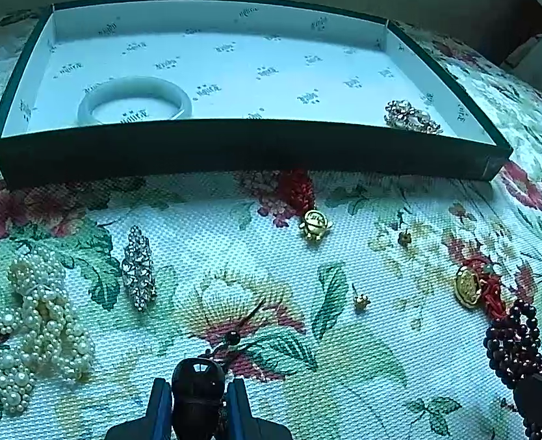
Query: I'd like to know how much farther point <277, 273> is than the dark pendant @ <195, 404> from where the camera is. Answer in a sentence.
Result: Depth difference is 0.074 m.
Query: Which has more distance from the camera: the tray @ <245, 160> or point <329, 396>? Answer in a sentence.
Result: The tray @ <245, 160> is deeper.
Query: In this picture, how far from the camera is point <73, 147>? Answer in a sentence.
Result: Its depth is about 0.172 m.
